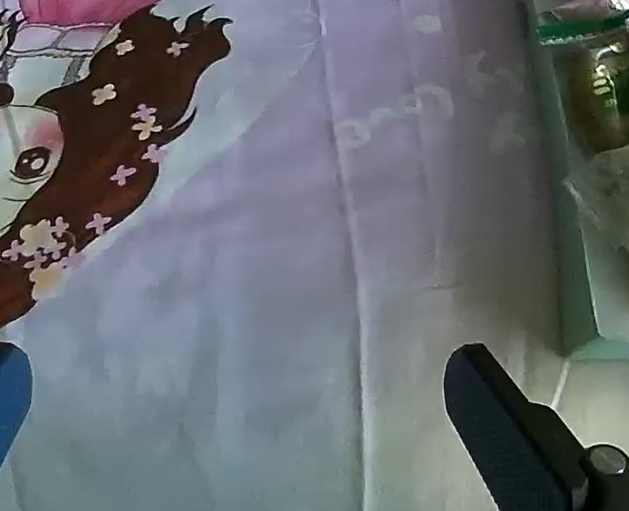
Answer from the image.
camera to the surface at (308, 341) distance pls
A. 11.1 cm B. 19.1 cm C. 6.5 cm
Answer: B.
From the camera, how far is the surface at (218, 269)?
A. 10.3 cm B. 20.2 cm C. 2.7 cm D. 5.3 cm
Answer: B.
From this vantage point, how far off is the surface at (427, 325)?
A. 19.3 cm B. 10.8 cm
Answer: A.
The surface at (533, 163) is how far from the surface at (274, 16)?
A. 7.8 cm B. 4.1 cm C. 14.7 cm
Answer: C.
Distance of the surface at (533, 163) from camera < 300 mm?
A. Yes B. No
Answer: A.
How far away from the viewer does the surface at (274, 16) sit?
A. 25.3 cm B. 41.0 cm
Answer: A.
